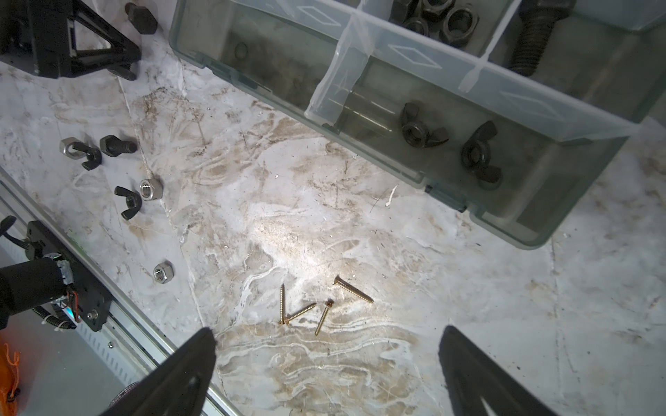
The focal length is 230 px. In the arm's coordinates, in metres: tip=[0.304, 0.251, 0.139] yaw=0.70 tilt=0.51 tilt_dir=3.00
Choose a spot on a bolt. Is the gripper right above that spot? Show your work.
Bolt: pixel (534, 32)
Where the gripper would land: (374, 253)
Error right in the picture: about 0.097 m
Error up in the picture: about 0.143 m
Picture right, in the arm's axes = (cos(yaw), sin(yaw)) = (cos(0.70), sin(0.70)) = (0.765, 0.644)
Picture up, in the arm's axes = (-sin(yaw), cos(yaw)) = (-0.644, 0.765)
Move = error right * picture right + error up * picture up = 0.097 * (0.765, 0.644) + 0.143 * (-0.644, 0.765) = (-0.018, 0.172) m
Goal = tip + move = (0.304, 0.251) + (-0.018, 0.172) = (0.286, 0.423) m
Distance to move = sqrt((-0.018)^2 + 0.172^2) = 0.173 m
Lined up (within 0.02 m)? 0.173 >= 0.02, so no
